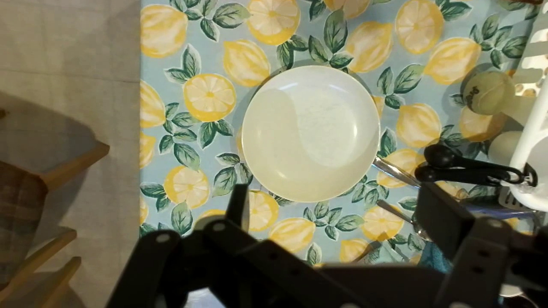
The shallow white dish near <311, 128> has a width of 8.4 inches.
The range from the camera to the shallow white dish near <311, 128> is 19.8 inches.
